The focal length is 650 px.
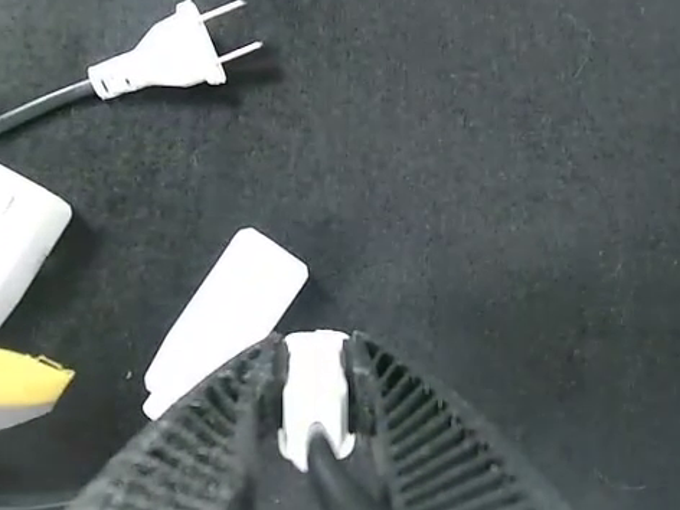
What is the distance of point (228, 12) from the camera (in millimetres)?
212

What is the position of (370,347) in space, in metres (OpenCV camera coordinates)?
(0.006, 0.019, 0.130)

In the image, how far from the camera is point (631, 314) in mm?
192

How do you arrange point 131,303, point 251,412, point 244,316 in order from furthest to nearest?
point 131,303, point 244,316, point 251,412

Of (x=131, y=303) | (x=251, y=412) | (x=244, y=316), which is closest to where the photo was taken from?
(x=251, y=412)

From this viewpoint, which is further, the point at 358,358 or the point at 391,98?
the point at 391,98

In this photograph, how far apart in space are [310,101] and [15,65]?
0.09 metres

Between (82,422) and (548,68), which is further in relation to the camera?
(548,68)

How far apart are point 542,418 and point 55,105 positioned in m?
0.17

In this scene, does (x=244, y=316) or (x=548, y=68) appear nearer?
(x=244, y=316)

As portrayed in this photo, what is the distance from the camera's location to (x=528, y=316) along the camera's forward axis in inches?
7.56

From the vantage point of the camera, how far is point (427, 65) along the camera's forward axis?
0.681ft

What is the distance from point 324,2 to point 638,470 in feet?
0.56

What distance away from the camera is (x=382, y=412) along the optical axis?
4.23 inches

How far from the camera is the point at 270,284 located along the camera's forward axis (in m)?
0.17

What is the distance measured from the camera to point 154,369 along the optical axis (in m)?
0.17

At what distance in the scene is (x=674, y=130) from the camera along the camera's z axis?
202 mm

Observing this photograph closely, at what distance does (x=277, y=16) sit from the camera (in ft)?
0.69

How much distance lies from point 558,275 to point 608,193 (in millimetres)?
31

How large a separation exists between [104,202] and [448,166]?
105mm

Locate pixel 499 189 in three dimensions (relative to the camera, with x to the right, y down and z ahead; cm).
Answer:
(4.9, -2.0, 20.0)

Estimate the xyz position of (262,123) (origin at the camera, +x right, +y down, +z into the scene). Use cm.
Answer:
(-2.4, -4.1, 20.4)

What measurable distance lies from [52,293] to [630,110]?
0.602 feet
